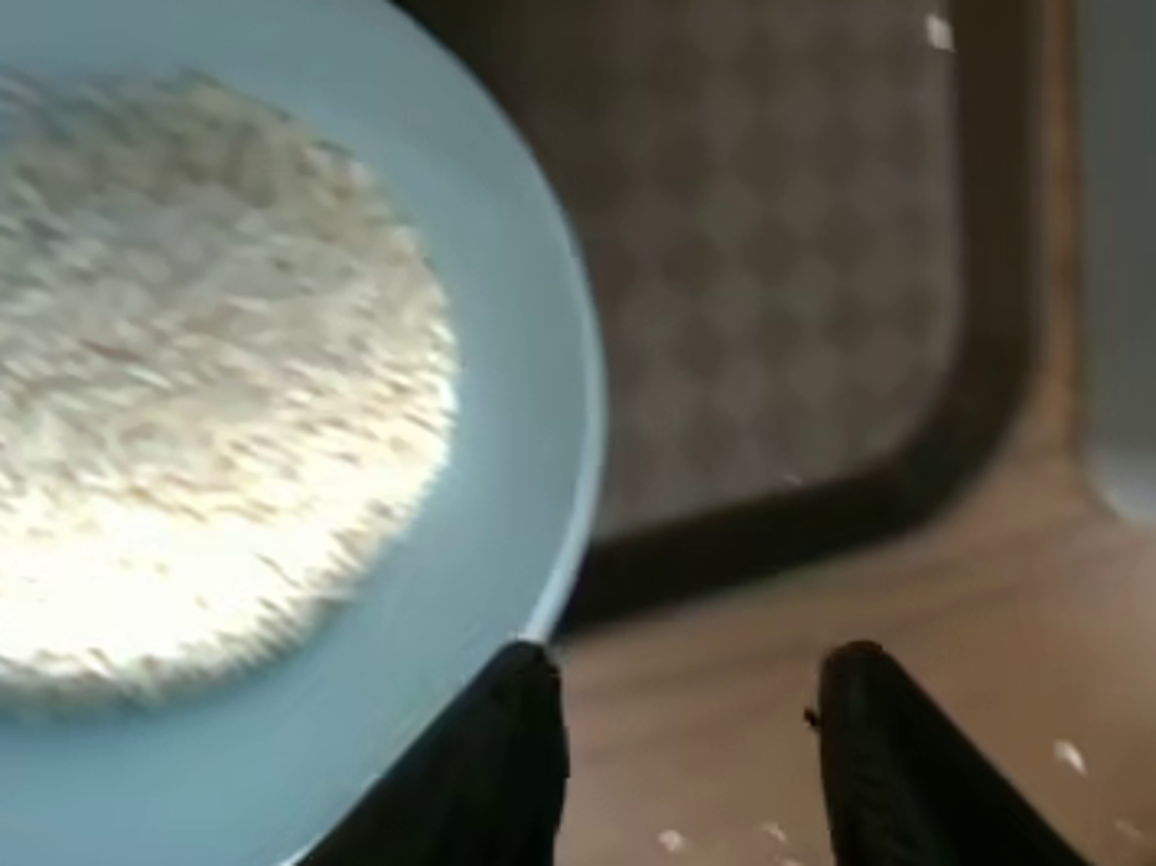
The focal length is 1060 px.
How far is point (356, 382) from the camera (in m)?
0.168
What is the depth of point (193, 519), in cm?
16.0
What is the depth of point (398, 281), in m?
0.169
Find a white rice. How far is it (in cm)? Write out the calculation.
Location: (99, 349)
Edges: (66, 96), (129, 702)
Apparent size = √((129 - 66)² + (702 - 96)²) = 609 px
Real size ≈ 8.9 cm
Distance = focal length · real size / apparent size = 1060 · 8.9 / 609 = 15.5 cm
